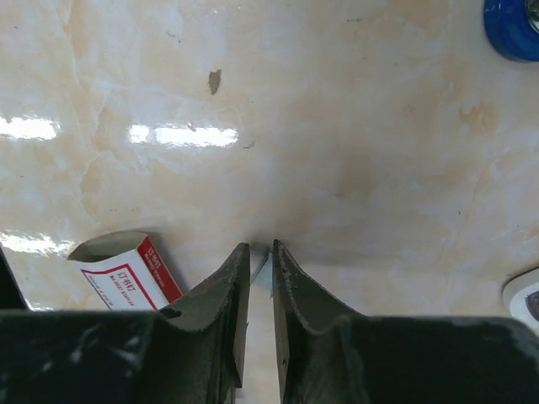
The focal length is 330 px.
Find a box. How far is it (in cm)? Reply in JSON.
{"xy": [122, 265], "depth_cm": 13.7}
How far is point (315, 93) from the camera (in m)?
0.12
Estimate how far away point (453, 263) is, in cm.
15.0
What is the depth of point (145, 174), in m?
0.14
